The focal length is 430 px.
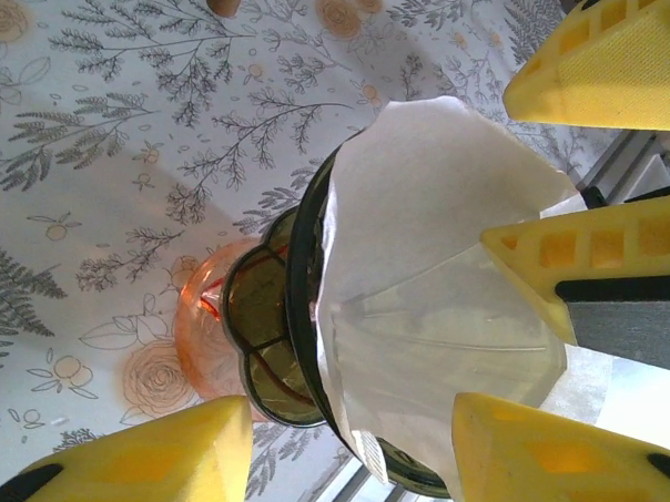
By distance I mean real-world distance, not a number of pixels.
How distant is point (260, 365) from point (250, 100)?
0.632 feet

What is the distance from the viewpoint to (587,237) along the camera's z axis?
0.10 meters

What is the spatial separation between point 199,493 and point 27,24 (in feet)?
0.88

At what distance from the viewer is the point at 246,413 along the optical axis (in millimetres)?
89

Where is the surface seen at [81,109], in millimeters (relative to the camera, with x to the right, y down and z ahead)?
(-137, -77, 236)

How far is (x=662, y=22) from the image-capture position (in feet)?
0.40

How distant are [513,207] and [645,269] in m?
0.05

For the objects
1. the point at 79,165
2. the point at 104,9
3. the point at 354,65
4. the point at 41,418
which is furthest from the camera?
the point at 354,65

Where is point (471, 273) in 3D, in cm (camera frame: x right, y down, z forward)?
(4.5, 0.7, 14.2)

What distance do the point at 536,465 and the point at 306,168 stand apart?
10.15 inches

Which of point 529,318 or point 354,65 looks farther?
point 354,65

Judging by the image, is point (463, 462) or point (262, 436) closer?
point (463, 462)

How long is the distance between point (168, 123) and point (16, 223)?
0.10m

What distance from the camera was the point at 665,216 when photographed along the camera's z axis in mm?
92

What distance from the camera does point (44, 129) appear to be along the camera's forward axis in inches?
8.87

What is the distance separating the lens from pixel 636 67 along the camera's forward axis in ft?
0.44

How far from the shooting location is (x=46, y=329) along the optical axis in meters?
0.21

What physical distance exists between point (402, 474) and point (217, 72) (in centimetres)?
26.2

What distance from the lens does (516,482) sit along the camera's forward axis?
0.195ft

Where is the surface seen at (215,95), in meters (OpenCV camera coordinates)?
(-0.076, -0.099, 0.276)

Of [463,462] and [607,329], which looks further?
[607,329]

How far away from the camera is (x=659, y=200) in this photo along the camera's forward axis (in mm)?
95

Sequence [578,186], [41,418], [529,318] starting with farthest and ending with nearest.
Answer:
[578,186], [41,418], [529,318]
